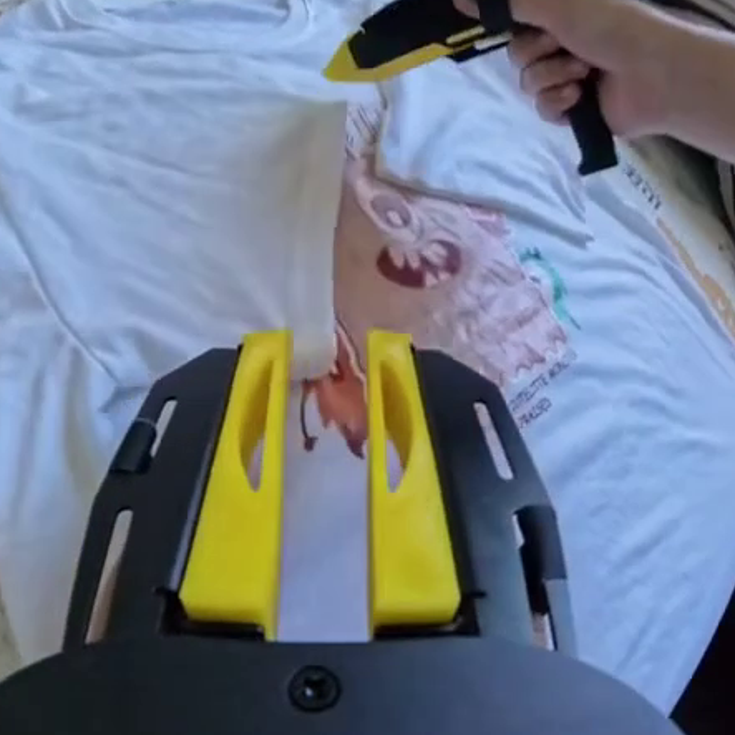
Prompt: Tell me the distance from the camera to the surface at (350, 415). Give it in inches.
Response: That's 7.7 inches.

Prompt: Tell me the distance from the camera to the surface at (75, 73). Give it in inches.
Response: That's 8.1 inches.

Prompt: Tell me the distance from the camera to the surface at (87, 155). Give it in inches.
Response: That's 7.5 inches.

Prompt: Tell me the distance from the camera to the surface at (223, 2). Give it in inches.
Response: That's 11.1 inches.

Prompt: Tell me the distance from the camera to the surface at (0, 264). Give it in inches.
Response: That's 6.1 inches.

